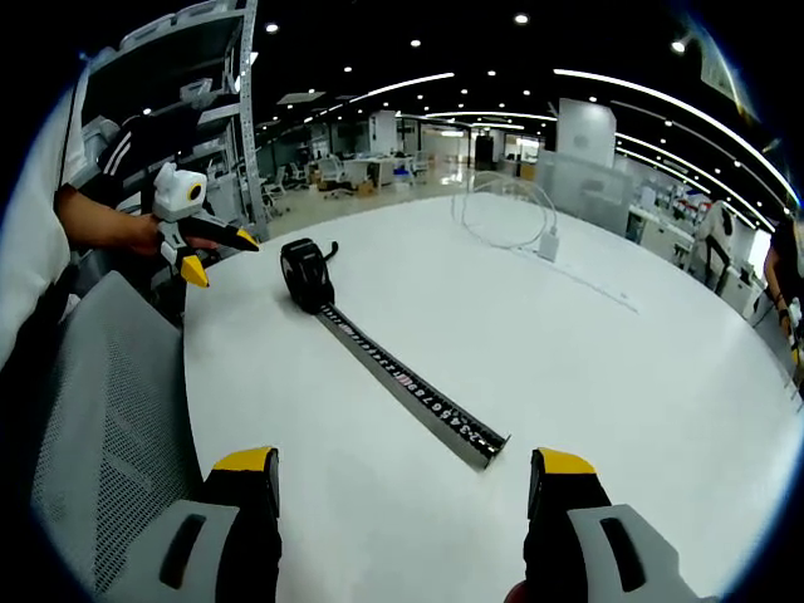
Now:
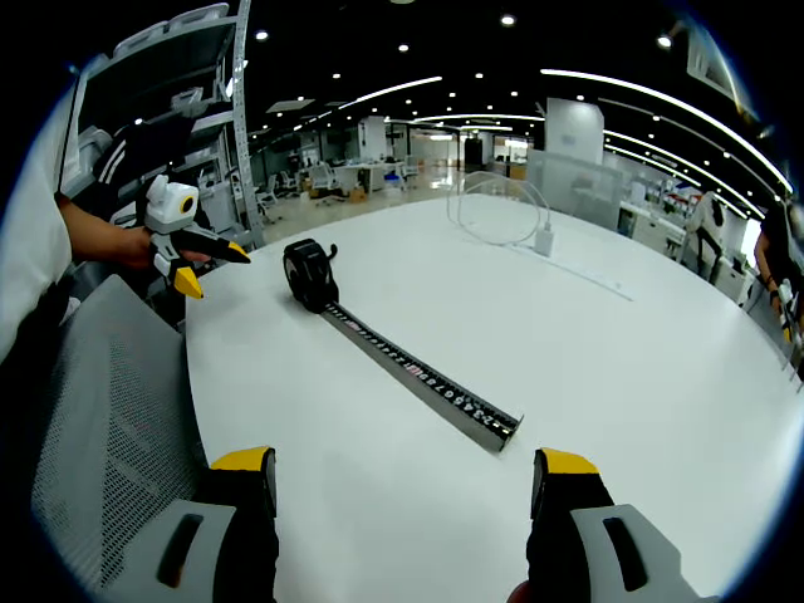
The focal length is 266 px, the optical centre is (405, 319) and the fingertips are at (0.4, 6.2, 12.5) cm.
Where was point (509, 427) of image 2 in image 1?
[495, 445]
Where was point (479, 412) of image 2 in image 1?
[465, 428]
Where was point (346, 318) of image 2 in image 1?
[340, 321]
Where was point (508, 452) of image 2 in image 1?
[493, 469]
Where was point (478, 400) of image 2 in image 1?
[465, 414]
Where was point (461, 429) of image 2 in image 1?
[447, 443]
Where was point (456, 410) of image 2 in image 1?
[443, 424]
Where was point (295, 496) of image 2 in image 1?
[295, 497]
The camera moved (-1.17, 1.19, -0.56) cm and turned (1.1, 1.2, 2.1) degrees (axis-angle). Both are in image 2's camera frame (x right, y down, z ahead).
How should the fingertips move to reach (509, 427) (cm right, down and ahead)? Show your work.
In image 1: (495, 445)
Lens distortion: too large to triangulate
Estimated depth ≈ 17.3 cm
Right of the camera ≈ 7.6 cm
Down from the camera ≈ 7.9 cm
Offset = (right, down, depth) - fingertips = (7.6, 7.9, 17.3) - (0.4, 6.2, 12.5) = (7.2, 1.7, 4.8) cm
Between the fingers? no
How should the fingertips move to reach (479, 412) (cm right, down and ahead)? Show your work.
In image 1: (465, 428)
Lens distortion: too large to triangulate
Estimated depth ≈ 18.9 cm
Right of the camera ≈ 5.6 cm
Down from the camera ≈ 7.1 cm
Offset = (right, down, depth) - fingertips = (5.6, 7.1, 18.9) - (0.4, 6.2, 12.5) = (5.2, 0.9, 6.4) cm
Between the fingers? no
